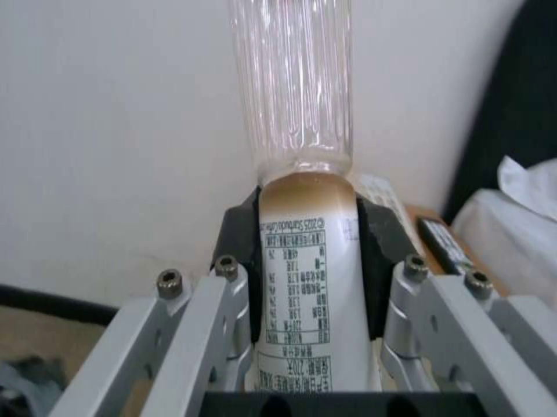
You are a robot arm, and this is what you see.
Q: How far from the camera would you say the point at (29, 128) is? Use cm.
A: 64.7
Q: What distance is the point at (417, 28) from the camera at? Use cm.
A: 57.9
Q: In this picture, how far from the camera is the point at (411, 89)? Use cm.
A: 61.8
